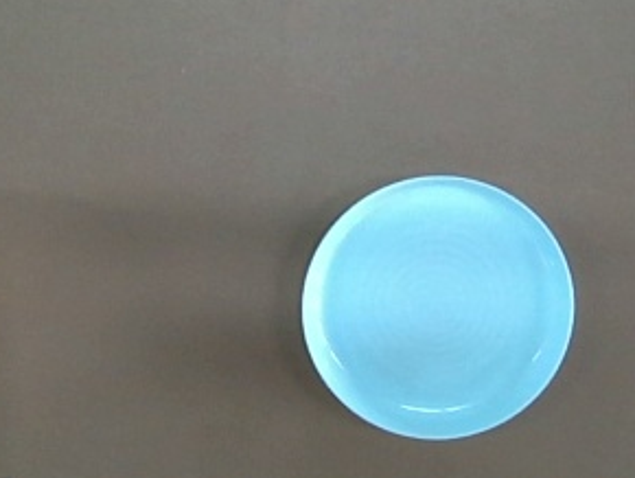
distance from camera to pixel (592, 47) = 0.561 m.
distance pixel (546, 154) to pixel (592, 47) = 0.078 m.
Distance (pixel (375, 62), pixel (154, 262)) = 0.207 m.
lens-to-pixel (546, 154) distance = 0.575 m.
